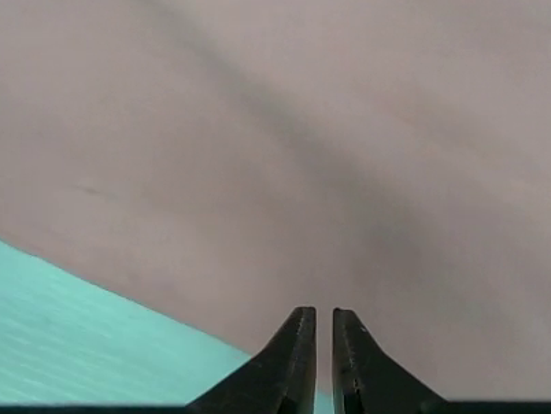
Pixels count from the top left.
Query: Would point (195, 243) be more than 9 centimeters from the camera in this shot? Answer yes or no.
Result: yes
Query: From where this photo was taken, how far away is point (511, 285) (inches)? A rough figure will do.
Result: 8
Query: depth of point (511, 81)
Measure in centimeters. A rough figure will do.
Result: 18
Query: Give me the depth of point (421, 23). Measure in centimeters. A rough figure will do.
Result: 18
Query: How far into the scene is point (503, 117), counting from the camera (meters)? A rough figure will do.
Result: 0.18
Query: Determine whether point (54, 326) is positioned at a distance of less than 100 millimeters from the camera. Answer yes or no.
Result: no
